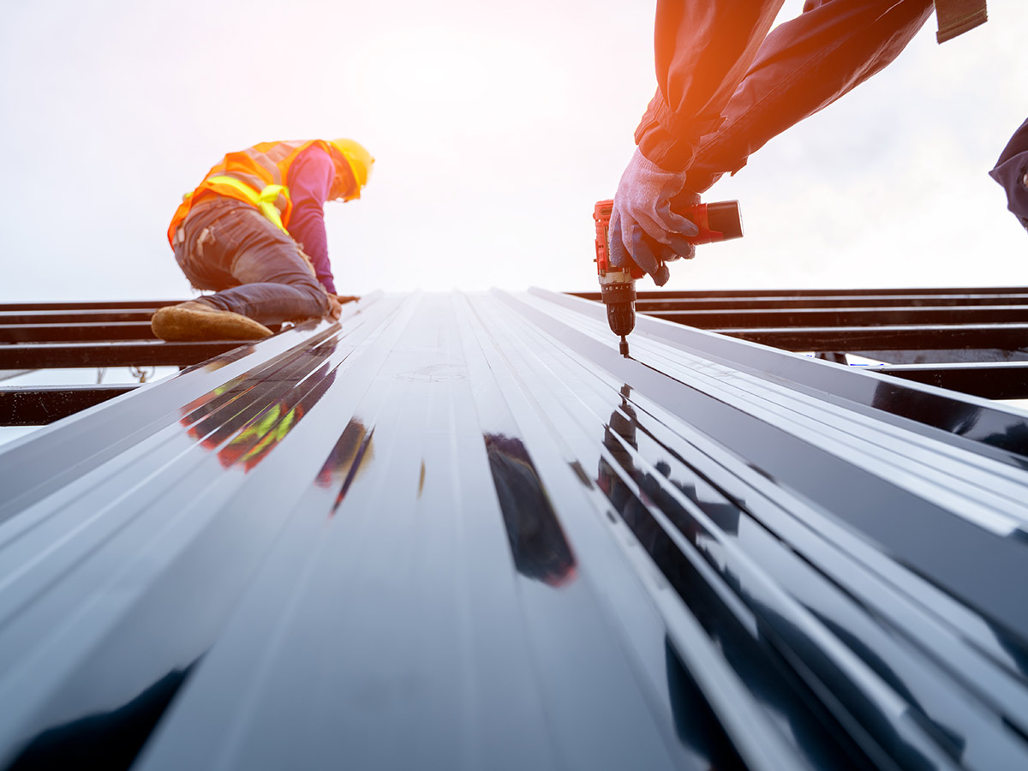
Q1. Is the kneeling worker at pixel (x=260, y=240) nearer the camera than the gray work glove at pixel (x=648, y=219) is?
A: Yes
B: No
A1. B

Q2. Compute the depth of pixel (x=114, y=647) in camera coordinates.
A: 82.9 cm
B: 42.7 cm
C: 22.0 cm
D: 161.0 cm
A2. B

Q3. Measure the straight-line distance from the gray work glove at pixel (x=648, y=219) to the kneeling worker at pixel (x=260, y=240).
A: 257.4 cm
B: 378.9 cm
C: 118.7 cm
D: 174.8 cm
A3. C

